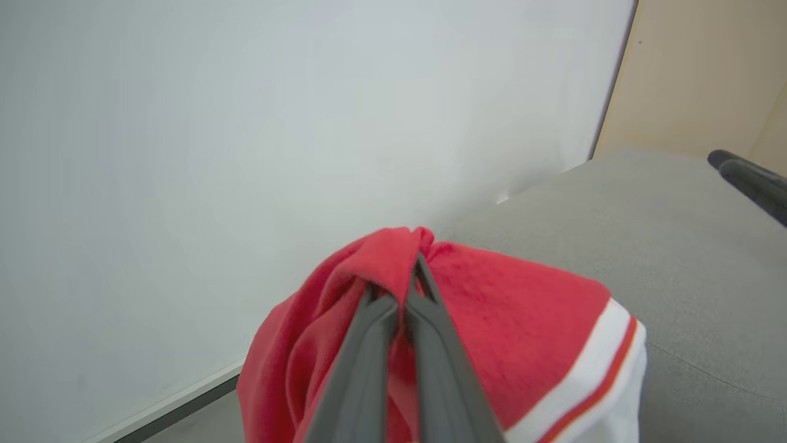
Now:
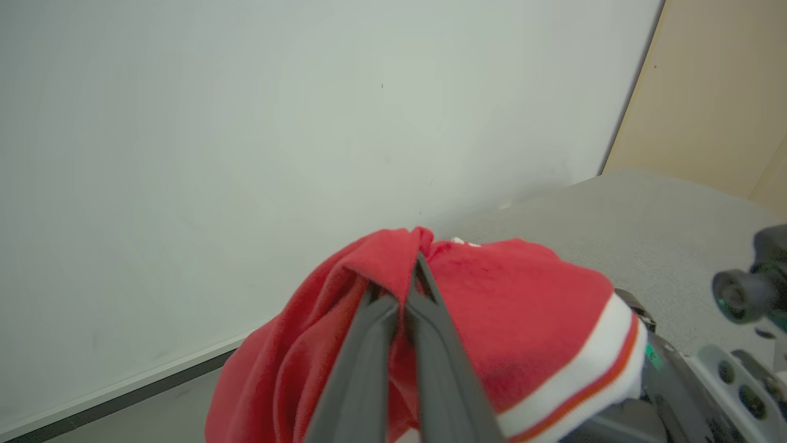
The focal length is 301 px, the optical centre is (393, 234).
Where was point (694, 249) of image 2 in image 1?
[707, 222]
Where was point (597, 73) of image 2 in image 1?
[582, 54]
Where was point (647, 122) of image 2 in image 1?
[637, 99]
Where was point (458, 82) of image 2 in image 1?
[449, 71]
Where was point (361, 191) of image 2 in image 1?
[359, 193]
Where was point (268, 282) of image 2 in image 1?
[269, 298]
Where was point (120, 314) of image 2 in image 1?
[112, 350]
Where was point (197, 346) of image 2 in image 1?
[199, 374]
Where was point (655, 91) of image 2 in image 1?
[642, 68]
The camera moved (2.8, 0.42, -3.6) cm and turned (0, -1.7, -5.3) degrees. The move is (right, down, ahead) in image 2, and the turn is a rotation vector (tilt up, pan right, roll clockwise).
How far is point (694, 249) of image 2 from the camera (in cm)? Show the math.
In image 1: (707, 222)
Lens distortion: too large to triangulate
Depth ≈ 59.3 cm
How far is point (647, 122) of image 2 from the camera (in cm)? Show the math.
In image 1: (637, 99)
Lens distortion: too large to triangulate
Depth ≈ 106.0 cm
